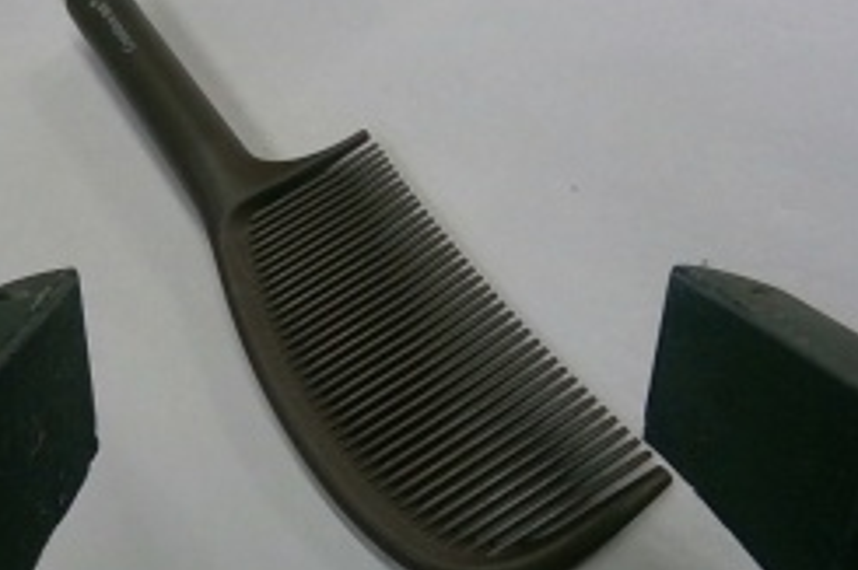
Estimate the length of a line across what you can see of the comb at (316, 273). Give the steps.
True size ≈ 5.3 cm
Endpoints: (242, 339), (413, 189)
Size in the image = √((413 - 242)² + (339 - 189)²) = 227 px
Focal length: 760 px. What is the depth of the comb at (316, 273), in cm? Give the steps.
Depth = focal length × true size / size in the image = 760 × 5.3 / 227 = 17.7 cm
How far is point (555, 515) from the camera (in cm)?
13.6
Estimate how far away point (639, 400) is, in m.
0.141
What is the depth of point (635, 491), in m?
0.133
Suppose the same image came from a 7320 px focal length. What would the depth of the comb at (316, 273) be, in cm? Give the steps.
Depth = focal length × true size / size in the image = 7320 × 5.3 / 227 = 170.9 cm
